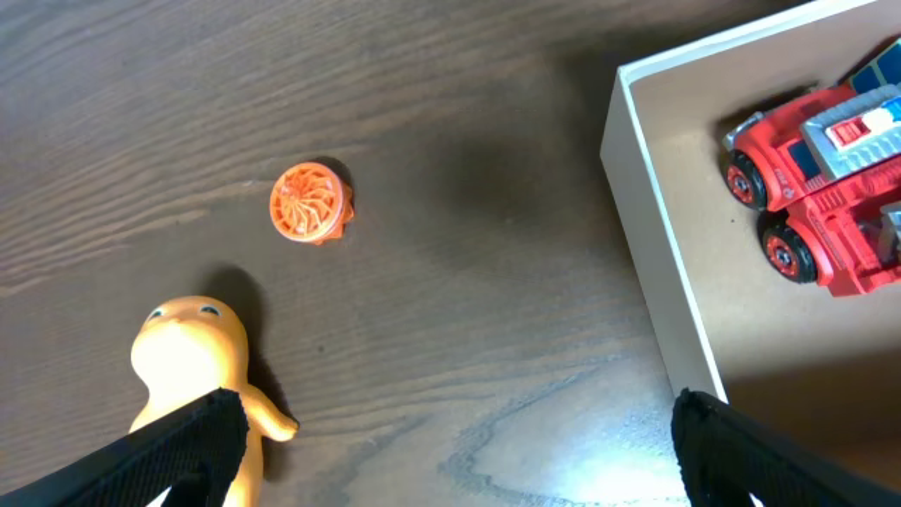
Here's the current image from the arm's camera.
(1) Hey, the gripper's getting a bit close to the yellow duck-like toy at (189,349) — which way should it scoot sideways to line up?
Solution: left
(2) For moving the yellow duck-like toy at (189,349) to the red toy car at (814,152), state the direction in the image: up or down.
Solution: up
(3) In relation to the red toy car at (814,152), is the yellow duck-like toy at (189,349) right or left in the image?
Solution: left
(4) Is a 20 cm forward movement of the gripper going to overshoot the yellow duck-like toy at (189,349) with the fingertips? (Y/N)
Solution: Y
